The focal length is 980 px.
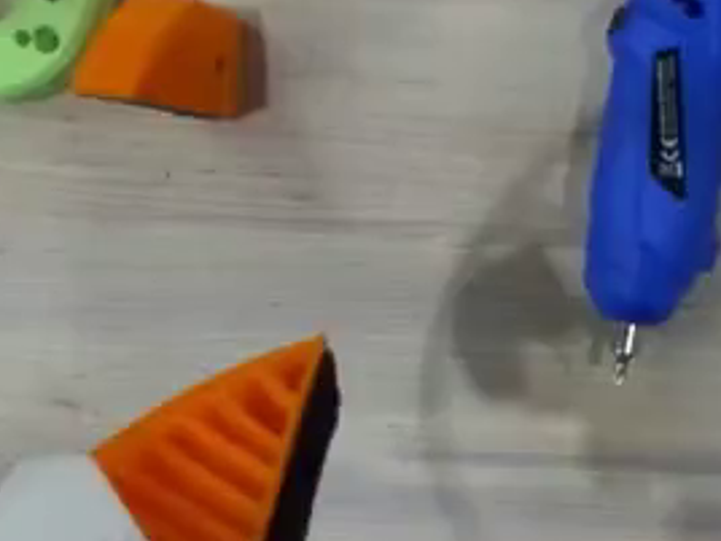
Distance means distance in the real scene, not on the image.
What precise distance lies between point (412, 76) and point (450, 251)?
0.225 feet

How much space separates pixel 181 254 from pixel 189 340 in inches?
1.36

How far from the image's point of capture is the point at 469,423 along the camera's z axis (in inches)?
15.40

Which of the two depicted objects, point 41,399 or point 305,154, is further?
point 41,399

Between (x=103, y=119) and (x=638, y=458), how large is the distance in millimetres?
249

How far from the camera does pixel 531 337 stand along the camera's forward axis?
38.3cm

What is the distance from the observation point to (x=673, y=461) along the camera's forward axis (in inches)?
14.69

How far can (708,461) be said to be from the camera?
370mm

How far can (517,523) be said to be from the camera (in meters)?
0.390

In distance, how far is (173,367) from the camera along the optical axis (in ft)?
1.368

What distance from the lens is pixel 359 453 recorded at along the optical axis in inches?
15.85

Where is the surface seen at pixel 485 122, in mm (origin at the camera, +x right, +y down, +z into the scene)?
(48, -57, 380)

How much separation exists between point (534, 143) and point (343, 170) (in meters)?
0.075

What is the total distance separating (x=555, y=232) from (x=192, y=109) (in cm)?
13.8

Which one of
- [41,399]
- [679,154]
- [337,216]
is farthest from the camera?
[41,399]

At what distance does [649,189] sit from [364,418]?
0.150m

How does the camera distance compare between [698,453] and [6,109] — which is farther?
[6,109]

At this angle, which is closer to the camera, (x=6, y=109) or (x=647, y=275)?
(x=647, y=275)

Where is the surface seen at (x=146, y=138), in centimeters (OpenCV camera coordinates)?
(-8.1, -5.1, 41.1)

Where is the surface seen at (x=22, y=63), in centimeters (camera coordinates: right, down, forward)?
(-12.1, -7.6, 39.7)

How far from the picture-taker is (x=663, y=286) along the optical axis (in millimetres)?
330

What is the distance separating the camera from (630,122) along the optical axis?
33.0cm

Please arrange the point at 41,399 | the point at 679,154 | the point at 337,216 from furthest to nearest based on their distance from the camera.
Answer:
the point at 41,399, the point at 337,216, the point at 679,154
